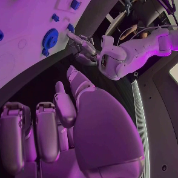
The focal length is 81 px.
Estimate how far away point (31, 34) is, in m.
0.151
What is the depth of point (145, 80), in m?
2.209
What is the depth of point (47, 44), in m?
0.218
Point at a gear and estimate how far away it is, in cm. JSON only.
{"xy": [49, 37], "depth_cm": 20.5}
